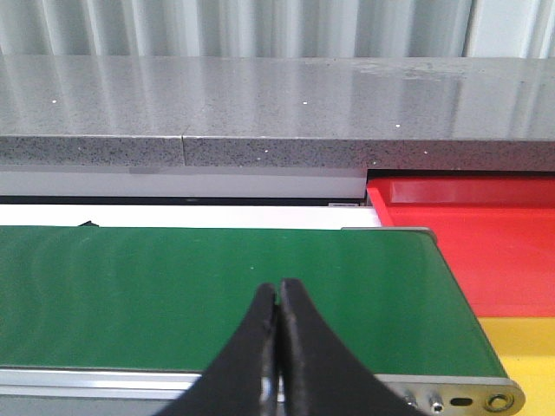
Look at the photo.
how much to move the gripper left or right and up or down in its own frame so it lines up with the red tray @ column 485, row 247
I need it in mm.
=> It's 218 mm right and 139 mm down.
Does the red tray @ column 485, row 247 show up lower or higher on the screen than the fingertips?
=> The red tray @ column 485, row 247 is higher in the 2D image.
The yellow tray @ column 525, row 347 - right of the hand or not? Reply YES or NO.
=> YES
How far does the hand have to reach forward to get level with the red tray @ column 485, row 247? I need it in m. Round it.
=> The red tray @ column 485, row 247 is 0.31 m ahead.
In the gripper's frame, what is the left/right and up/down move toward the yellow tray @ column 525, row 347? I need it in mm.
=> You'd move 185 mm right and 150 mm down.
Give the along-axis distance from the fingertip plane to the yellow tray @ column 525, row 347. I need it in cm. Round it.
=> Around 17 cm to go.
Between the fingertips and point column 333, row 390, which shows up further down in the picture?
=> Point column 333, row 390 is further down in the picture.
